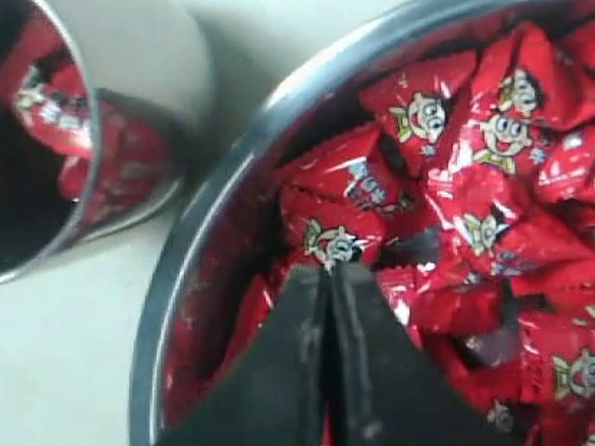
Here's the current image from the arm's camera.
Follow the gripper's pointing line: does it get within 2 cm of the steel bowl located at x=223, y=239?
No.
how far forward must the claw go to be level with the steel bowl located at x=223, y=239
5.7 cm or so.
